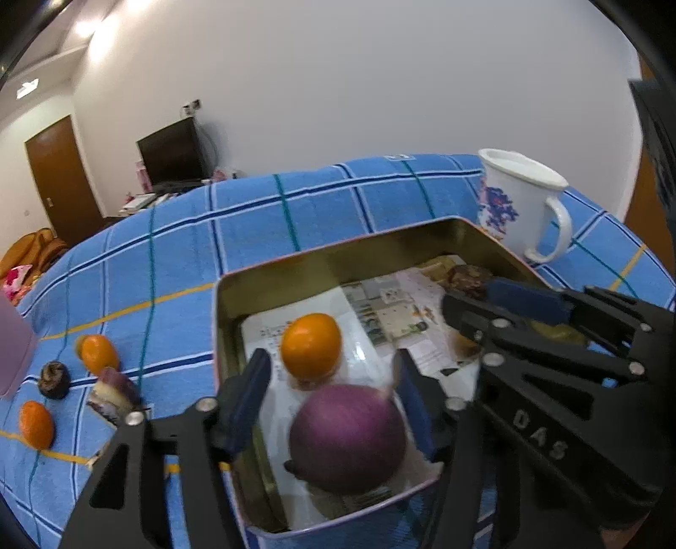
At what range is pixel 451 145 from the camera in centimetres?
89.9

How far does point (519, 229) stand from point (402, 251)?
12.3 cm

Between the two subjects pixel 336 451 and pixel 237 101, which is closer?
pixel 336 451

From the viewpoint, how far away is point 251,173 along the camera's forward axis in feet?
4.659

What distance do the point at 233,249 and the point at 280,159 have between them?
1.265 metres

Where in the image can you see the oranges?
(98,352)

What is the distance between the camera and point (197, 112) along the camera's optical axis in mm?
1234

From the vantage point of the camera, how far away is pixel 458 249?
8.29 inches

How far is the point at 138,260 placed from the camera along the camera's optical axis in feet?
0.745

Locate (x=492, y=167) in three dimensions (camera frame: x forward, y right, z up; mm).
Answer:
(180, 144, 110)

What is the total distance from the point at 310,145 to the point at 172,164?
3.487ft

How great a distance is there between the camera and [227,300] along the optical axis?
16.4 cm

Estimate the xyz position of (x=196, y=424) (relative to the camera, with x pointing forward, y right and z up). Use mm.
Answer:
(61, -40, -40)

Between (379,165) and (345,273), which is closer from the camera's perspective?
(345,273)

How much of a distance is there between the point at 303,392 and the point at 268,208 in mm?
186

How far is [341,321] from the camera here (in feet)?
0.595

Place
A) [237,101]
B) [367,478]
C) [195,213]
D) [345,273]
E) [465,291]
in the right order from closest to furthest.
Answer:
1. [367,478]
2. [465,291]
3. [345,273]
4. [195,213]
5. [237,101]

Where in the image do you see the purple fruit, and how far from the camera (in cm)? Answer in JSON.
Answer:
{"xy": [346, 435], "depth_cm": 8.3}

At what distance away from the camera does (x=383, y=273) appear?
0.696 feet
